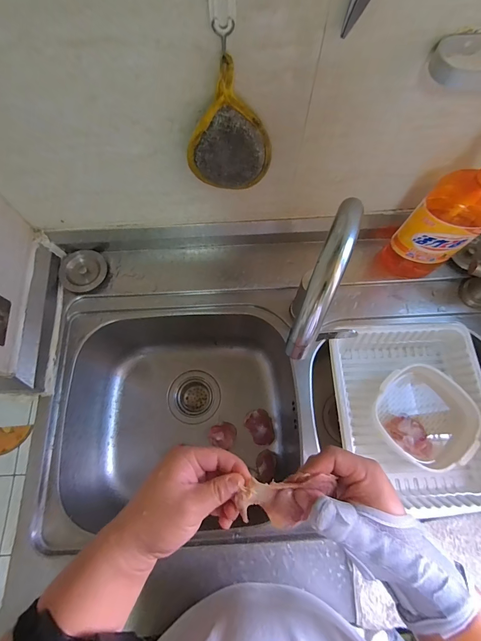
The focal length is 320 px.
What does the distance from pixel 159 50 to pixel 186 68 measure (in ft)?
0.098

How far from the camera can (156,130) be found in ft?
1.302

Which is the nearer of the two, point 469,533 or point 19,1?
point 19,1

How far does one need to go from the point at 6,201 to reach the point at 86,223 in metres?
0.112

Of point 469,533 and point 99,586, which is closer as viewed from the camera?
point 99,586

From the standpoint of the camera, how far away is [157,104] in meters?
0.365

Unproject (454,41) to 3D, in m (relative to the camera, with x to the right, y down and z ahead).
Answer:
(0.215, -0.281, 0.321)

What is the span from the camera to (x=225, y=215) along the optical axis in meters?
0.557

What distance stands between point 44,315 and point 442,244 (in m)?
0.648

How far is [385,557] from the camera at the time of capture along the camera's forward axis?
0.257 meters

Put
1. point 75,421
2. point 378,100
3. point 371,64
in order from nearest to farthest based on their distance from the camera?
point 371,64 → point 378,100 → point 75,421

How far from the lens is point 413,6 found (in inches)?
11.35

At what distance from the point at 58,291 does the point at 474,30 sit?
2.152 feet

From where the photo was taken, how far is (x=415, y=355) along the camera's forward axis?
0.608 metres

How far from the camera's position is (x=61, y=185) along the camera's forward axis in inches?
18.43

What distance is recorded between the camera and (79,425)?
55.6 cm

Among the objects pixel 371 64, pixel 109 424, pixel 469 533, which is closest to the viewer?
pixel 371 64

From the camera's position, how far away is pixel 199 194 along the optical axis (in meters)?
0.514

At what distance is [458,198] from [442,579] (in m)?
0.437

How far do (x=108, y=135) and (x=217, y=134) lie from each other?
13.9cm

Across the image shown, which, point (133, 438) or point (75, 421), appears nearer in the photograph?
point (75, 421)

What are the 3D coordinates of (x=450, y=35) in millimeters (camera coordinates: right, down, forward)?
(208, -283, 316)

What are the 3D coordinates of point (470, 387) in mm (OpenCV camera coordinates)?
(391, 114, 542)
